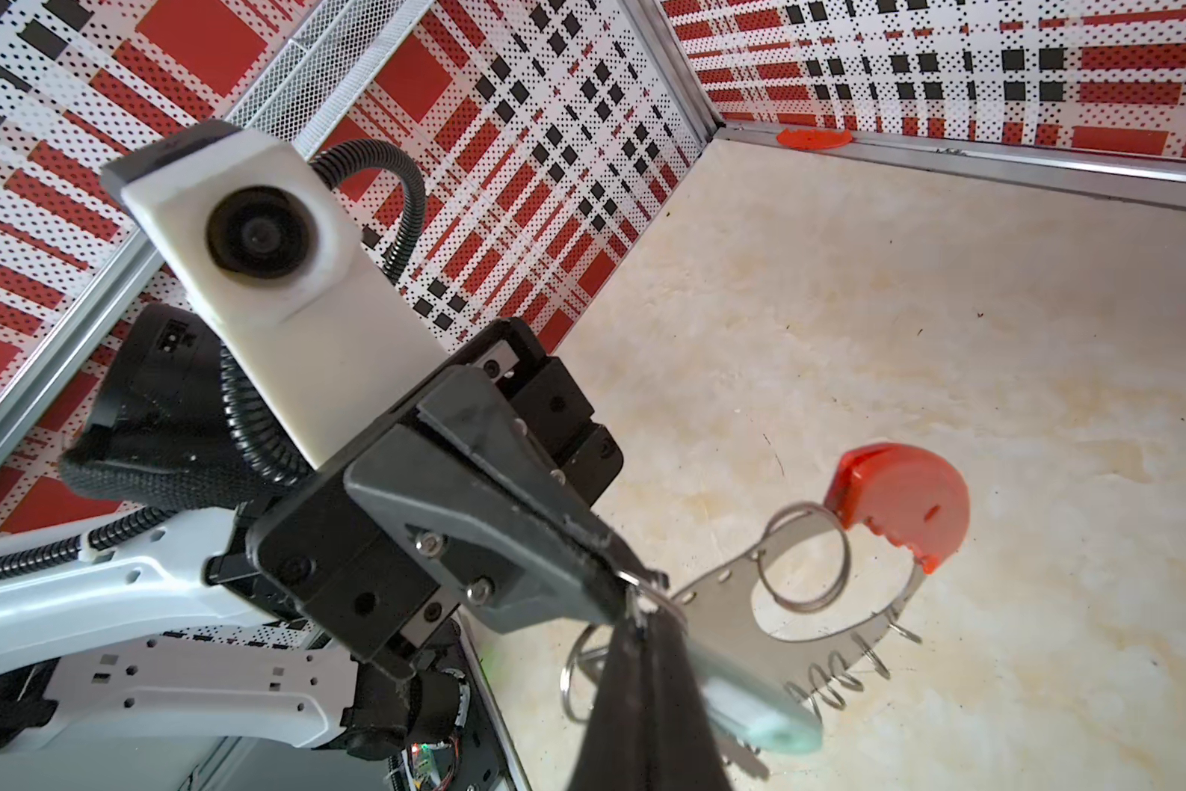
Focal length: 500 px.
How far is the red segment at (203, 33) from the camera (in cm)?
45.9
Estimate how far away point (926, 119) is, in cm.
58.0
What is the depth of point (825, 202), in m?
0.60
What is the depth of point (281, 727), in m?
0.39
